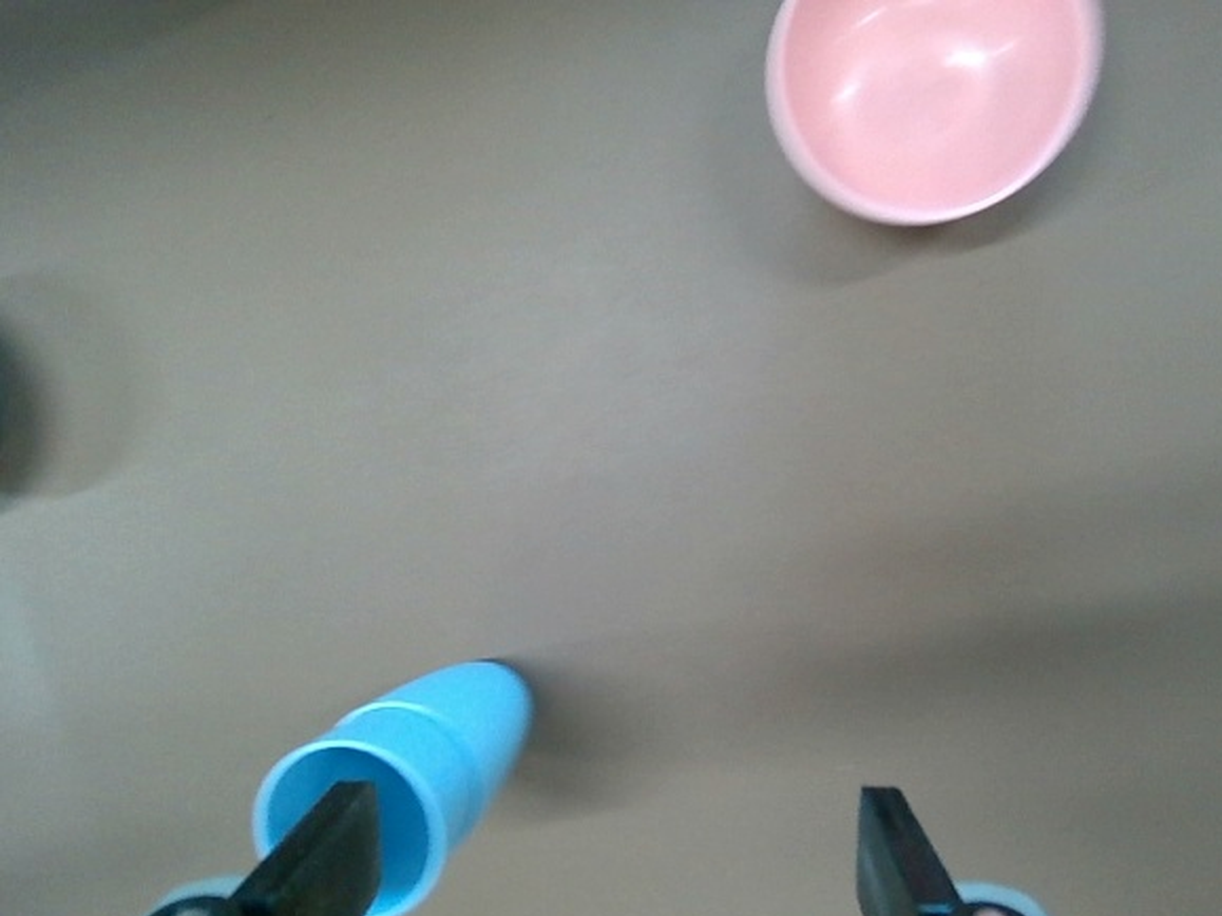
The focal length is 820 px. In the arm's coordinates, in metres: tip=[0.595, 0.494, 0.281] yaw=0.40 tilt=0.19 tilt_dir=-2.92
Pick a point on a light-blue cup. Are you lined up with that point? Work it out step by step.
Light-blue cup: at (437, 743)
Going straight down, the gripper lands at: (754, 575)
Error right in the picture ≈ -0.126 m
Error up in the picture ≈ -0.056 m
Picture right, in the arm's axes = (cos(yaw), sin(yaw)) = (cos(0.40), sin(0.40)) = (0.921, 0.389)
Picture up, in the arm's axes = (-sin(yaw), cos(yaw)) = (-0.389, 0.921)
Move = error right × picture right + error up × picture up = -0.126 × (0.921, 0.389) + (-0.056) × (-0.389, 0.921) = (-0.094, -0.101) m
Goal = tip + move = (0.595, 0.494) + (-0.094, -0.101) = (0.501, 0.393) m
Distance to move = √((-0.094)² + (-0.101)²) = 0.138 m
Lined up (within 0.02 m)? 0.138 ≥ 0.02, so no
